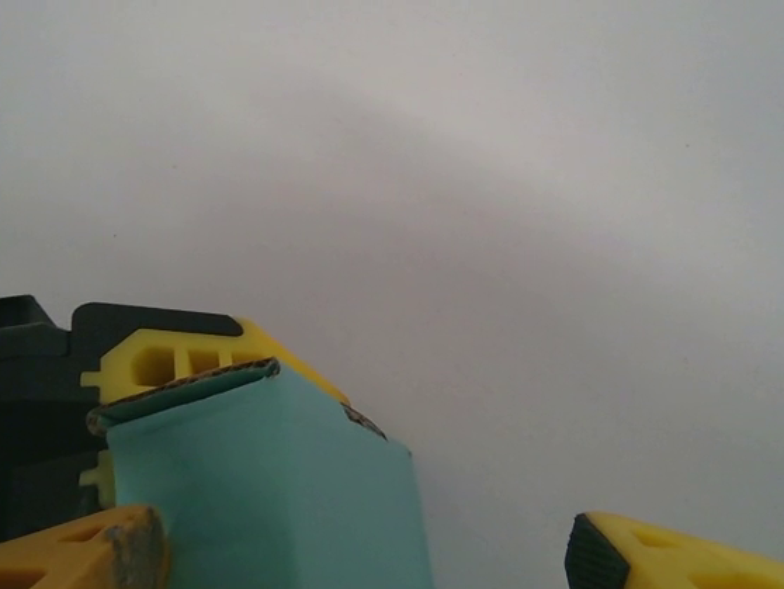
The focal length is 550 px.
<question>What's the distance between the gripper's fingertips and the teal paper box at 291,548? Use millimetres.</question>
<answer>14 mm</answer>
